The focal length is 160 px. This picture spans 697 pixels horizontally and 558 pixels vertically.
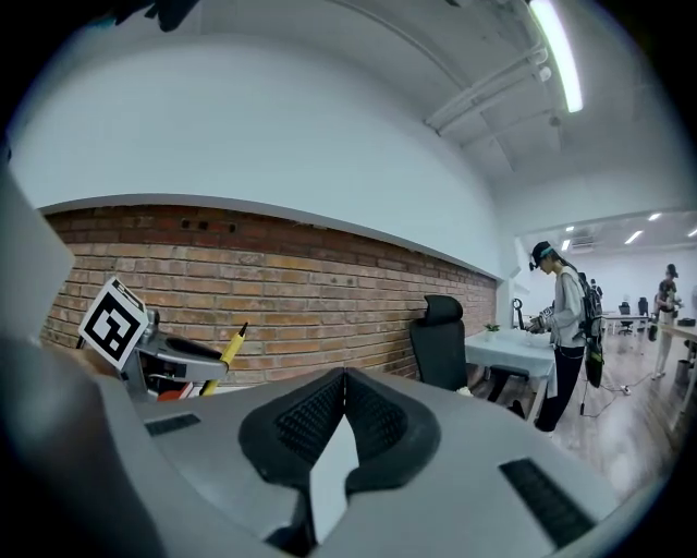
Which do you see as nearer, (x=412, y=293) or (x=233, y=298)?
(x=233, y=298)

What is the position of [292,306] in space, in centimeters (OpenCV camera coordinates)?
(-23.0, 9.2, 64.3)

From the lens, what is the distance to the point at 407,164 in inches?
33.90

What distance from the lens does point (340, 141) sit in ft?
2.085

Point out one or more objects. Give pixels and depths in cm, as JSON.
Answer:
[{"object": "knife", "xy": [225, 356], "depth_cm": 19.7}]

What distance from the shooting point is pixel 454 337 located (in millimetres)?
894

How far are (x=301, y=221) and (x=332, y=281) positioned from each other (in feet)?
0.951

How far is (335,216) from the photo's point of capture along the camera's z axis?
607 millimetres

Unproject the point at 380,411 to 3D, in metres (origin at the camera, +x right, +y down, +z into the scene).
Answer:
(0.015, 0.062, 0.068)

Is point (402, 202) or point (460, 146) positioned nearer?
point (402, 202)

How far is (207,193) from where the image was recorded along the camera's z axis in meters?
0.389

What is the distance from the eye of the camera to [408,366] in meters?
0.945

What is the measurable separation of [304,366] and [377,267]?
594 mm

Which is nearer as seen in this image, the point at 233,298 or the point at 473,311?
the point at 233,298

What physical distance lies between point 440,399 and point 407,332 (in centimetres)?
96.7

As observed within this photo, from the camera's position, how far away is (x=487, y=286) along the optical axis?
1703mm

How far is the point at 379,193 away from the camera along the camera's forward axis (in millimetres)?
723

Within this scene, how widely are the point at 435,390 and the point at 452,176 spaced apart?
5.693 feet
